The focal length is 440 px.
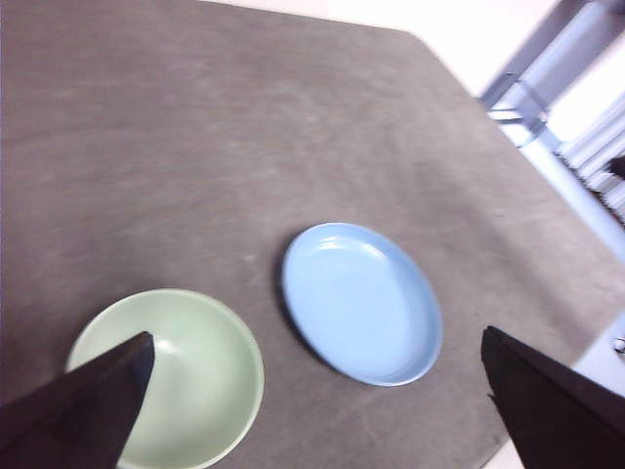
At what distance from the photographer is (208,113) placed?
586 mm

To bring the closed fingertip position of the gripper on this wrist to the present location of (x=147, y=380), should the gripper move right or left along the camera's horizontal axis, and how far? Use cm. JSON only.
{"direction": "left", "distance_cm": 4.8}

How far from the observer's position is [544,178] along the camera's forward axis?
973mm

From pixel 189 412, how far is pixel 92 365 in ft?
0.954

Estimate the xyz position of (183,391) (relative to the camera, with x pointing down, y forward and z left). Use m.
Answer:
(0.130, 0.369, 0.114)

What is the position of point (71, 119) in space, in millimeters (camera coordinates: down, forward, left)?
(-123, 477, 266)

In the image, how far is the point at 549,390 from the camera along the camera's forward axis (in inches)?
3.55

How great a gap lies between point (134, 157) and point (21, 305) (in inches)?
7.76

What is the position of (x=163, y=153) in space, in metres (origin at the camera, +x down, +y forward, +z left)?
(-0.093, 0.510, 0.179)

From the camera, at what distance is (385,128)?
78.0 cm

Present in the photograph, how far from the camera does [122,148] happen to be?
0.488 meters

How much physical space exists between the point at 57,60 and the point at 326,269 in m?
0.397

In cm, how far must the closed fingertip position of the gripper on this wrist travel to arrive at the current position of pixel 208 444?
27.2

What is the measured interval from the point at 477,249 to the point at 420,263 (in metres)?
0.135

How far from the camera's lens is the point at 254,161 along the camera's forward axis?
57.4cm

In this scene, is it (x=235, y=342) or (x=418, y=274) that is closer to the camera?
(x=235, y=342)

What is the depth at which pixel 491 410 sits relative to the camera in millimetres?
514

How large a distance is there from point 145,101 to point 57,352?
323 mm

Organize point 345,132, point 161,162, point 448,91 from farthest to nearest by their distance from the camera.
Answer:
point 448,91 > point 345,132 > point 161,162

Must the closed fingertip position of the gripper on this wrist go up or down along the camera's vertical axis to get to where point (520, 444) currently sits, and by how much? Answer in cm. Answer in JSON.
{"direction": "down", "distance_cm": 1.9}

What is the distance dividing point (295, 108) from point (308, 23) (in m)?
0.292

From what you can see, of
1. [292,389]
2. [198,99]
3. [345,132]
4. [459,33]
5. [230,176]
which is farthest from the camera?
[459,33]

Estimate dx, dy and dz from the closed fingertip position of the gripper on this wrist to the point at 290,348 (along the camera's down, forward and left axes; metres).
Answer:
(0.083, 0.317, 0.030)

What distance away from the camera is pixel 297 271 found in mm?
487

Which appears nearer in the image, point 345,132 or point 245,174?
point 245,174

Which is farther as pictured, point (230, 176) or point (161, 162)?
point (230, 176)

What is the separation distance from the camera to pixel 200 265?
448 mm
